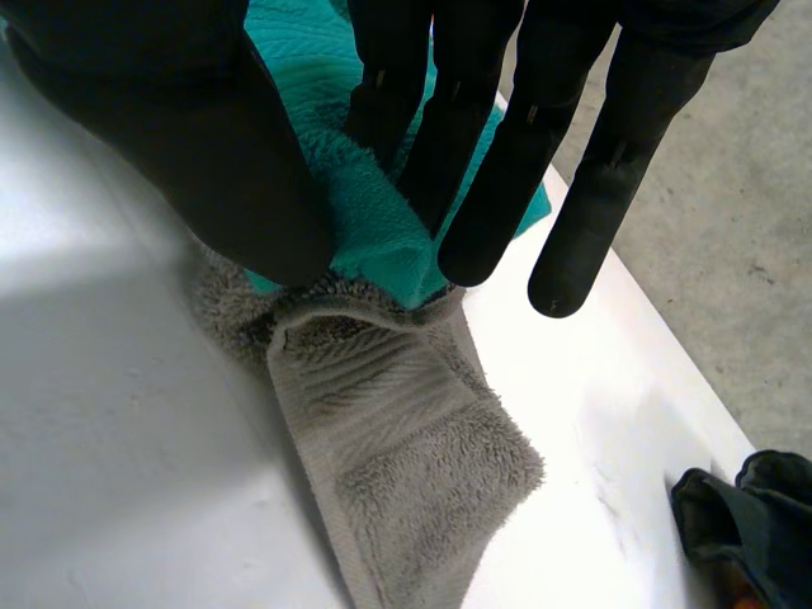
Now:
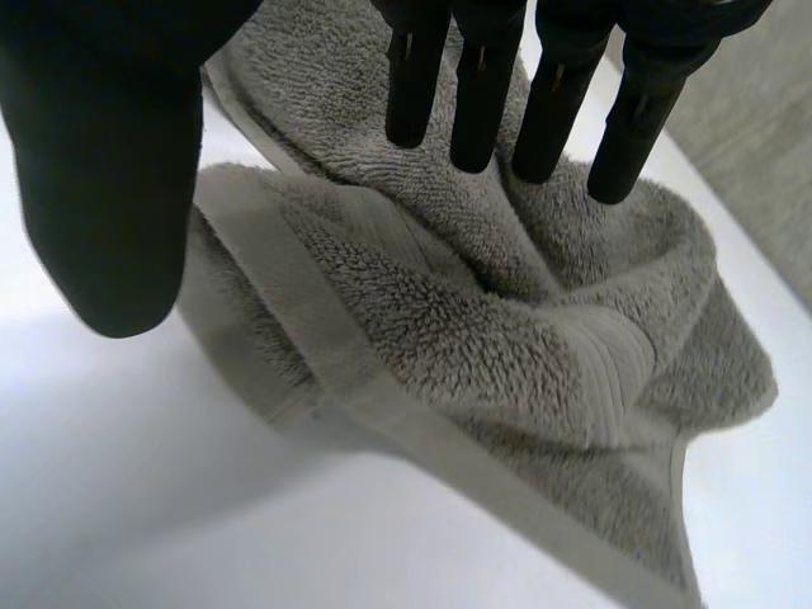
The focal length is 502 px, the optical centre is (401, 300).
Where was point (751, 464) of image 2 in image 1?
[483, 302]
